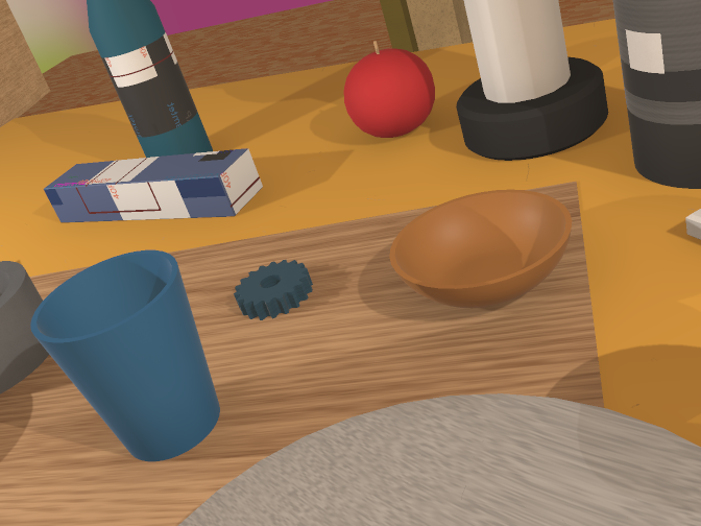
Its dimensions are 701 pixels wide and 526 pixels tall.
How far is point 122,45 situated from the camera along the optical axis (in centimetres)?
67.8

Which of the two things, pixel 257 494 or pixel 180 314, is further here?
pixel 180 314

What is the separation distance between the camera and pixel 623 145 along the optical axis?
0.541 meters

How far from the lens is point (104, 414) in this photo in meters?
0.386

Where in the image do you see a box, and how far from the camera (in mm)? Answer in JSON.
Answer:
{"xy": [156, 188], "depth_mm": 640}

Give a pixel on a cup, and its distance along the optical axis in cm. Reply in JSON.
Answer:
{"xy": [134, 355], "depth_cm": 36.2}

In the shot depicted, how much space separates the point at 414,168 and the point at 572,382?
0.270 m

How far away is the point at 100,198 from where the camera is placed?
0.677 metres

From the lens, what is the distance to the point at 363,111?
2.070ft

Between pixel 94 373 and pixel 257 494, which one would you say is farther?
pixel 94 373

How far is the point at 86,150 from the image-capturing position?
2.895 feet

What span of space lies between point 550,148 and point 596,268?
0.142 meters

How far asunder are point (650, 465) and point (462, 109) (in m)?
0.340

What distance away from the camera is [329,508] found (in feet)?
1.079

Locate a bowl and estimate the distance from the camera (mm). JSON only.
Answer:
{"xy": [482, 247], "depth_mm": 473}

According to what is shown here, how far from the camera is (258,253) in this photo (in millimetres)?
559

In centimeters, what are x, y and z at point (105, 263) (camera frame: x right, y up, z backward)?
(-12.4, 0.0, -41.1)

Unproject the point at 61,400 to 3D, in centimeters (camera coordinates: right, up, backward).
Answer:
(-16.9, -8.0, -47.4)

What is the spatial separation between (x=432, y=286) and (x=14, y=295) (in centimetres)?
26.5

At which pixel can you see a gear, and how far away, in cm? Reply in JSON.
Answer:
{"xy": [273, 289], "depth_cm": 48.8}
